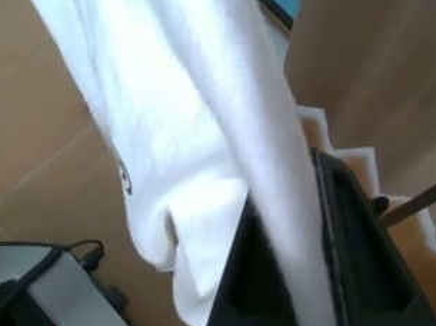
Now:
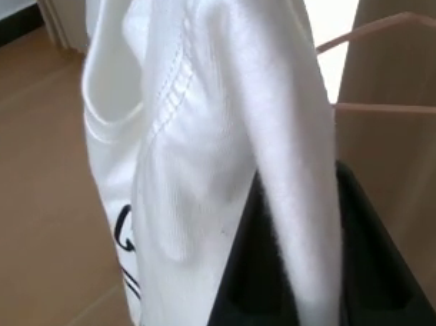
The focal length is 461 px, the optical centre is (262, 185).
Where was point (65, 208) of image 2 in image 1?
[23, 45]
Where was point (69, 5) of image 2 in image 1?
out of view
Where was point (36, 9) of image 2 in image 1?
out of view
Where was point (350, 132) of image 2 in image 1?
out of view
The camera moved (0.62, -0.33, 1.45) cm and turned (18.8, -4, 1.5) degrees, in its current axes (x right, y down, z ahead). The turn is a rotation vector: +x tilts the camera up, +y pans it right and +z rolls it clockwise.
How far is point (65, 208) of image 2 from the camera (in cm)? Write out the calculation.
Same point in image 1: (23, 45)
Lens distortion: small
Without the rotation = (23, 45) rotated by (-18.8, 4, -1.5) degrees = (70, 208)
Shift in x = 70 - 65 = 5 px, too small to triangulate
Depth ≈ 132.4 cm
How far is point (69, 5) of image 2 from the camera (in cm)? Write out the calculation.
Same point in image 1: out of view, so can't triangulate
Depth ≈ 144.6 cm
